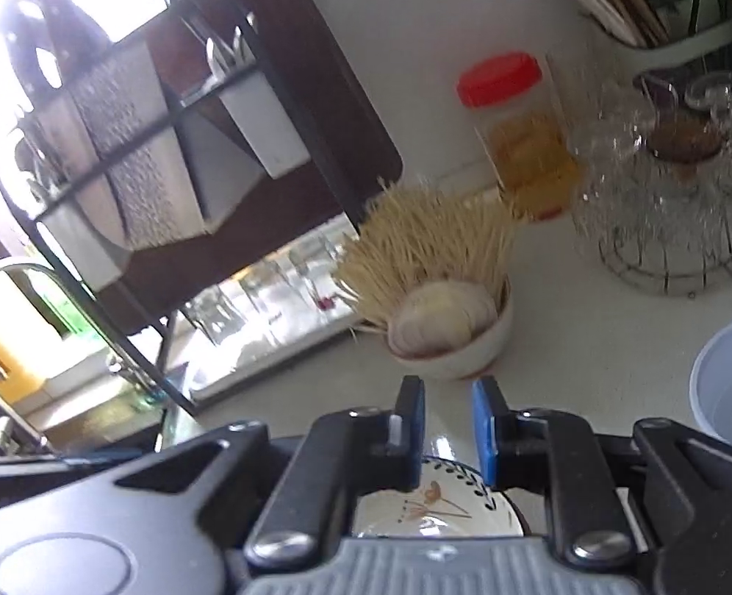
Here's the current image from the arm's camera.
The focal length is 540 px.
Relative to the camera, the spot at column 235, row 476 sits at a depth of 3.1 inches.
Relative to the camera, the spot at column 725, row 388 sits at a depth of 12.1 inches.
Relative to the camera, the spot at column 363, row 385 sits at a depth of 20.6 inches.
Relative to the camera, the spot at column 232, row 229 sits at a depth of 22.1 inches.
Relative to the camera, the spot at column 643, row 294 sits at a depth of 16.9 inches.
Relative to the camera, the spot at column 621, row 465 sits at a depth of 3.3 inches.
